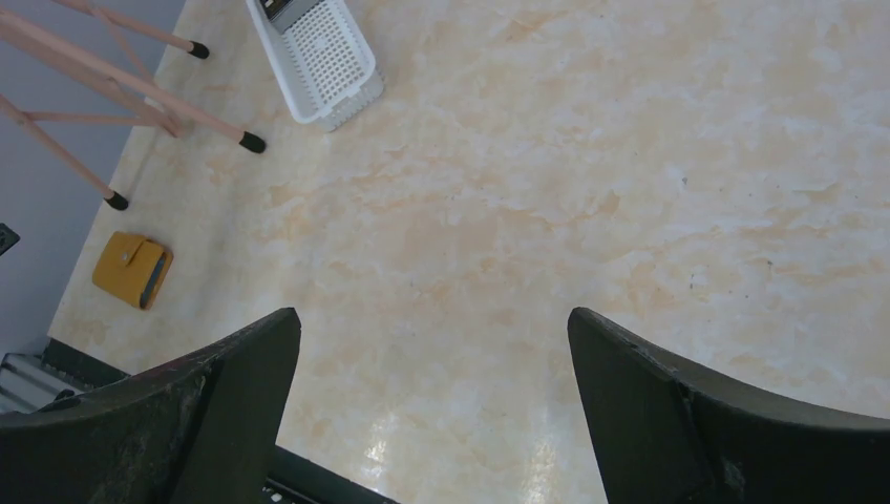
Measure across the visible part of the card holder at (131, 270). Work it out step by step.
Real size: about 8.0 cm
Opposite edges: (117, 297), (147, 237)
Apparent size = sqrt((147 - 117)^2 + (297 - 237)^2) = 67 px
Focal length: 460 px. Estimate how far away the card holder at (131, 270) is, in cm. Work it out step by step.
Depth = focal length * real size / apparent size = 460 * 8.0 / 67 = 54.9 cm
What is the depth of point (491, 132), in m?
0.428
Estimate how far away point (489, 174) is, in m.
0.416
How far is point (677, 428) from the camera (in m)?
0.082
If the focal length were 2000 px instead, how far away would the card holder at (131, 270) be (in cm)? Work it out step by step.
Depth = focal length * real size / apparent size = 2000 * 8.0 / 67 = 238.8 cm
